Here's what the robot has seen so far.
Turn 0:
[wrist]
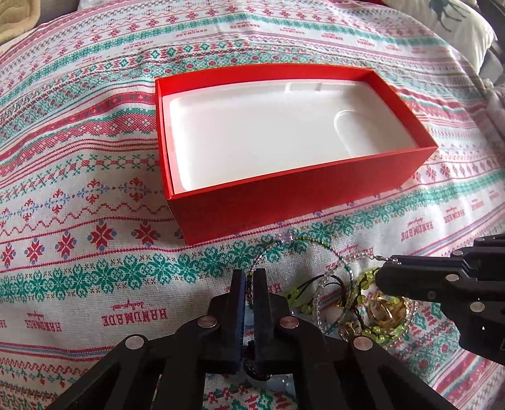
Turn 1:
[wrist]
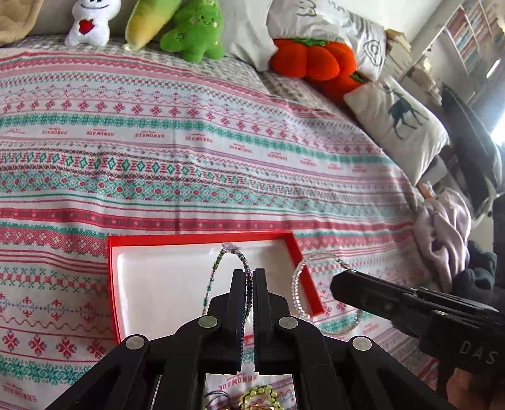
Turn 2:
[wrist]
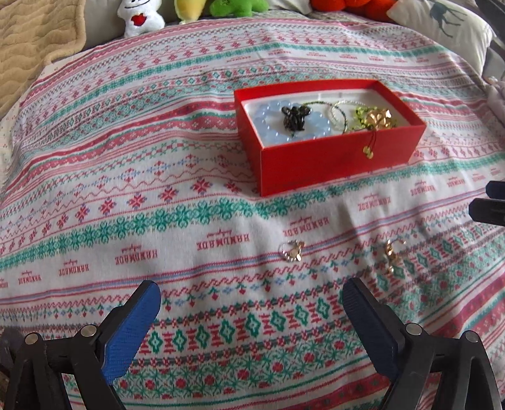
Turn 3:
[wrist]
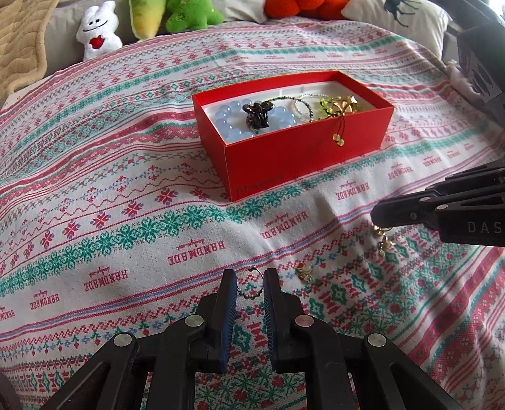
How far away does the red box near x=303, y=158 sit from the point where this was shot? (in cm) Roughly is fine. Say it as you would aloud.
nineteen centimetres
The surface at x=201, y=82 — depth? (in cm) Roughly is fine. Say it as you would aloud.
twenty-eight centimetres
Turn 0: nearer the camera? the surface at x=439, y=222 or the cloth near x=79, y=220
the cloth near x=79, y=220
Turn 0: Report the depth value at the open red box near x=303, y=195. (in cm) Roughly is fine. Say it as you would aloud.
twelve centimetres
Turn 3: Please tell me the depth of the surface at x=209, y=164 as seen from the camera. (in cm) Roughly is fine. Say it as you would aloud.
twenty-two centimetres
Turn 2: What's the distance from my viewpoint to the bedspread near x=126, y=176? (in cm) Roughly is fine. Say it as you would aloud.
twenty centimetres
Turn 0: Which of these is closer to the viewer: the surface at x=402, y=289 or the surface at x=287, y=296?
the surface at x=402, y=289
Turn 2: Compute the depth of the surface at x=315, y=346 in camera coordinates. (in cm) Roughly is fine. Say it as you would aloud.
thirteen centimetres
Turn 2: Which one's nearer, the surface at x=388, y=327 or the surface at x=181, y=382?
the surface at x=388, y=327
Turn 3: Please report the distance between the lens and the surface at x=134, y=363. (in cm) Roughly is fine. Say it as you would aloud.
six centimetres
